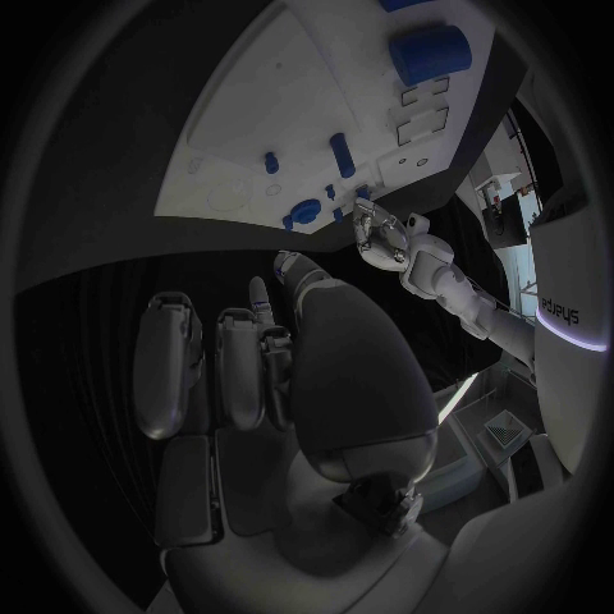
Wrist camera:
[request] So how far away from us is the surface at (358, 189) in this picture, in mm?
[reply] 282 mm
[request] Distance of the surface at (444, 227) from the lens, in mm?
[reply] 996 mm
[request] Is the surface at (314, 122) less than 80 mm from the camera? (Y/N)
[reply] N
[request] I'd like to know the distance between the surface at (221, 149) and the surface at (284, 166). Use mm.
[reply] 75 mm
[request] How far into the scene is the surface at (284, 166), counting from the camera, in mm?
[reply] 168 mm
[request] Do you think the surface at (211, 189) or the surface at (221, 149) is closer to the camera?
[reply] the surface at (221, 149)
[request] What's the range from the camera to the surface at (331, 125), in mm?
[reply] 129 mm
[request] Based on this photo, what's the distance between the surface at (211, 189) and the surface at (331, 125), in mm?
[reply] 148 mm
